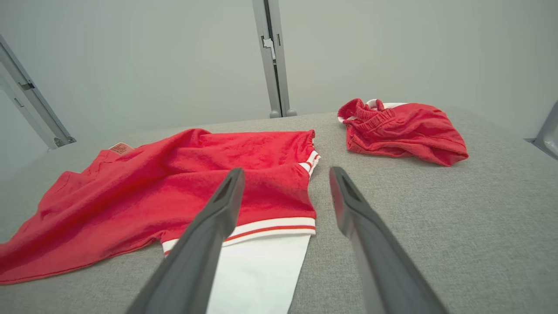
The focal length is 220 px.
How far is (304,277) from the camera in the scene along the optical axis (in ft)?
0.637

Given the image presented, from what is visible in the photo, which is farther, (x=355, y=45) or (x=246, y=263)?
(x=355, y=45)

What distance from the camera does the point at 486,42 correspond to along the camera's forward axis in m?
0.649

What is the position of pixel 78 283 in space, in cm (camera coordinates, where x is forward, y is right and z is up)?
(21.8, -21.3, -13.5)

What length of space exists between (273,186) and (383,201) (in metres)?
0.129

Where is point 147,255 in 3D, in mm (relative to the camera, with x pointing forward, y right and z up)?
(230, -142, -108)

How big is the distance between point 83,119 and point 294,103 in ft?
3.036

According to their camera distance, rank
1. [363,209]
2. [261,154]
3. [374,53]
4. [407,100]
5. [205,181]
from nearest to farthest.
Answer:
[363,209]
[205,181]
[261,154]
[374,53]
[407,100]

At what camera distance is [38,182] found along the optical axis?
1.293 ft

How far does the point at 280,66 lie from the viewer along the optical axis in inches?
29.82

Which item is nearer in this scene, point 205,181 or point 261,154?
point 205,181

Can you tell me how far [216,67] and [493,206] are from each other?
806mm

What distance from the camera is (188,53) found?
2.462 ft

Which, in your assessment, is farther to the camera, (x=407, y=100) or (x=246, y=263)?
(x=407, y=100)

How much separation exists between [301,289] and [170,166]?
0.236m

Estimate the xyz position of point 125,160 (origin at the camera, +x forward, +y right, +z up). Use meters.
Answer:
(0.334, -0.240, -0.007)

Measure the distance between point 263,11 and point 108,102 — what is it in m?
0.723

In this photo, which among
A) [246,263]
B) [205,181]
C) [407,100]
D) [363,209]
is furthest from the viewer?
[407,100]

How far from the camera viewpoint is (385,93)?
0.778 metres

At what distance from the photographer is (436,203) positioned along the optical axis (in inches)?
9.35

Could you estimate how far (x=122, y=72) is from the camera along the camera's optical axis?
2.615 feet

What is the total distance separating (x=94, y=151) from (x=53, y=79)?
676 mm

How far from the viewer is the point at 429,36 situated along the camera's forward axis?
0.665m
